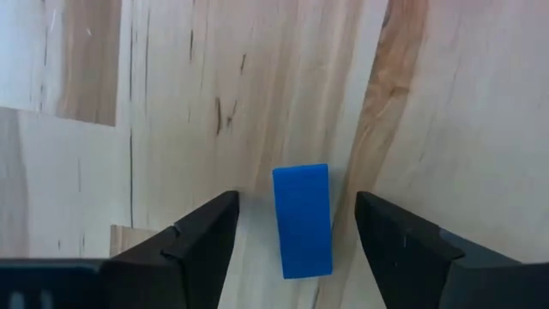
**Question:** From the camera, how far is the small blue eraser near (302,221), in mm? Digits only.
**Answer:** 110

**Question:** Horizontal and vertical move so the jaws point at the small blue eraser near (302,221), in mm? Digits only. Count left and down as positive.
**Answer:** +0, +6

